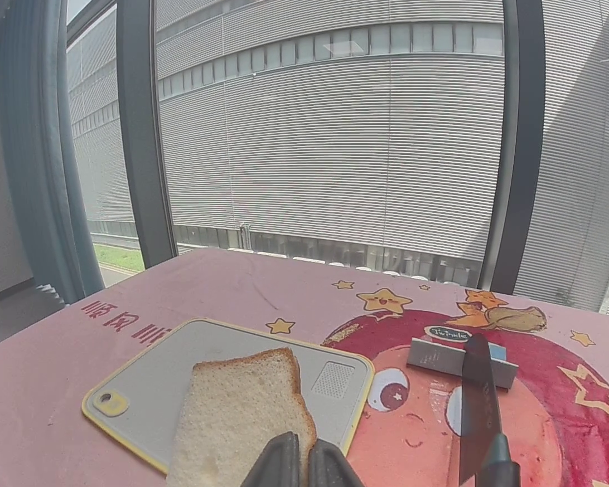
viewer distance to the bread slice located at (x=233, y=434): 8.4 centimetres
closer: pixel (x=401, y=361) or pixel (x=319, y=248): pixel (x=401, y=361)
camera range to pixel (x=523, y=282): 70.0 centimetres
pixel (x=323, y=245) camera distance: 104.7 centimetres
pixel (x=465, y=261) z-depth: 82.6 centimetres
the bread slice located at (x=233, y=434) to pixel (x=465, y=261) straight line: 90.6 centimetres
pixel (x=120, y=82) depth (from camera): 108.5 centimetres
pixel (x=238, y=211) range from camera: 117.9 centimetres
